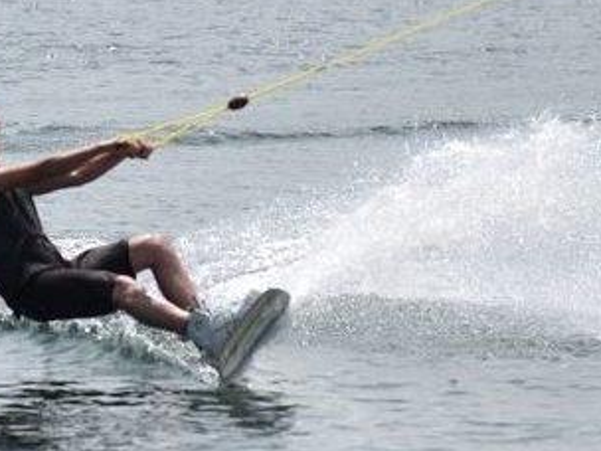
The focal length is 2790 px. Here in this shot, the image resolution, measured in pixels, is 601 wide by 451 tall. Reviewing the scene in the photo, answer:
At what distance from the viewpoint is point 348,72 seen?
120 ft

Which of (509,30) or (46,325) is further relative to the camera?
(509,30)

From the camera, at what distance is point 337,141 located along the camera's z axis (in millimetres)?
28472

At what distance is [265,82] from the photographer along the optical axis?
1482 inches

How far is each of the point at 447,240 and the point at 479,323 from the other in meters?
2.09

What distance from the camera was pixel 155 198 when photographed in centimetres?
2345

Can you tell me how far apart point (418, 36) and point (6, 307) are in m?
27.8

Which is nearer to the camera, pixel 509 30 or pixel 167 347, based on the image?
pixel 167 347

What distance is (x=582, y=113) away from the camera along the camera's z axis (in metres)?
32.5

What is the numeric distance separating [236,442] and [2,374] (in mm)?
2173

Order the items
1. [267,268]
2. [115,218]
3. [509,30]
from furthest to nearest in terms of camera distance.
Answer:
[509,30] > [115,218] > [267,268]

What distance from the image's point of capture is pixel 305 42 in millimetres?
45887

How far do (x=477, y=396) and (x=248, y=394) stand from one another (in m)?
1.24

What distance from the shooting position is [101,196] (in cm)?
2329

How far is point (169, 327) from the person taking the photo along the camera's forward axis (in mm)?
15001

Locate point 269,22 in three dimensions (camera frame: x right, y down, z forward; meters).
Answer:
(-0.55, -3.67, 50.51)

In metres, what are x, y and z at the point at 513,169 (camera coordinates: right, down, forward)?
(1.51, -0.40, 19.80)

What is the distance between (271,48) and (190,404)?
1167 inches

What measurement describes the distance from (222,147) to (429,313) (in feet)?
34.7

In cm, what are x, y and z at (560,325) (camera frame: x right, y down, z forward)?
(159, 61, 1703)

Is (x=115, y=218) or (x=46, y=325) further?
(x=115, y=218)

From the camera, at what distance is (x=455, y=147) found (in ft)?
65.3

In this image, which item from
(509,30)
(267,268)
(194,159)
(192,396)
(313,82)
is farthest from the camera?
(509,30)
